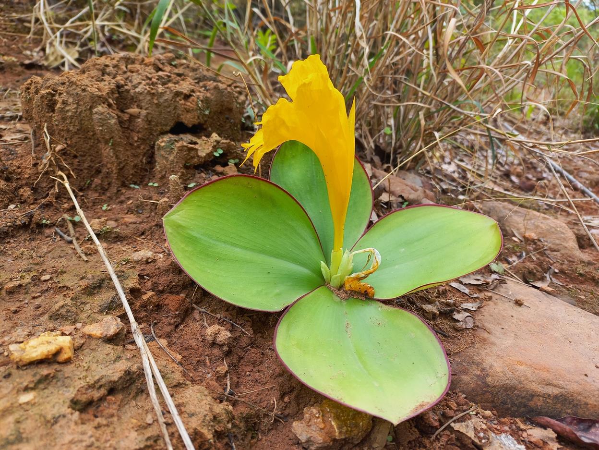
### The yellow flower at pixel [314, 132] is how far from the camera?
30.5 centimeters.

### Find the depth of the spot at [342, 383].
27.9 centimeters.

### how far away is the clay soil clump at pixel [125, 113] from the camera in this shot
41.7 centimeters.

